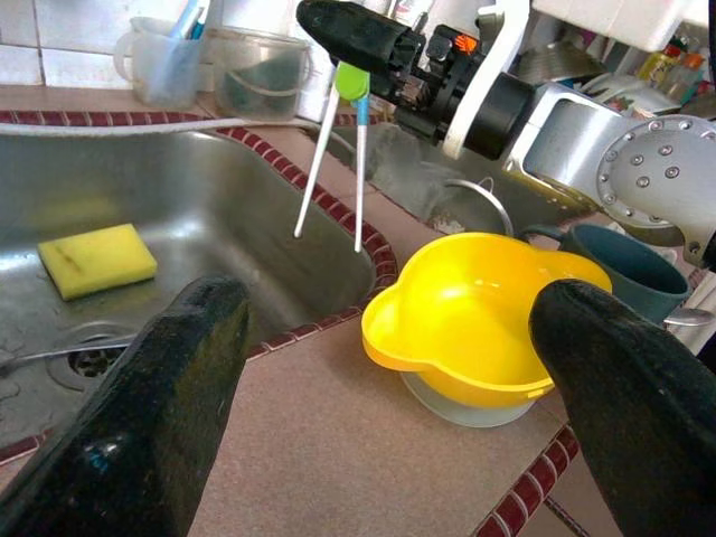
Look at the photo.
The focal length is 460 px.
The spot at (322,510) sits 20.7 cm from the camera.
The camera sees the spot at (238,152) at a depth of 51.7 cm.
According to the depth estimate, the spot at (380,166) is 70.8 cm from the camera.
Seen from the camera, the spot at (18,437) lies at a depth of 34.5 cm.
